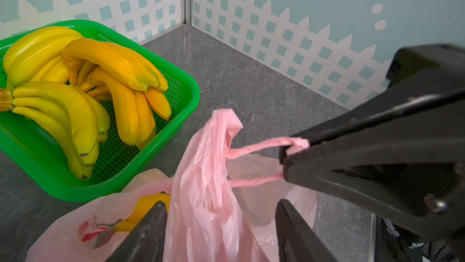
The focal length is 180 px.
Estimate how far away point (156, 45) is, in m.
0.580
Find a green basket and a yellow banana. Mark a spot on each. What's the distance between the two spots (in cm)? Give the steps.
Green basket: at (17, 135), depth ≈ 25.8 cm
Yellow banana: at (82, 171), depth ≈ 27.4 cm
Difference across the image ≈ 9.6 cm
Depth difference = 27.4 − 25.8 = 1.6 cm
Distance = √(difference across the image² + depth difference²) = √(9.6² + 1.6²) = 9.7 cm
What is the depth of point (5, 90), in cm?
27.0
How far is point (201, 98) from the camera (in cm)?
47.3
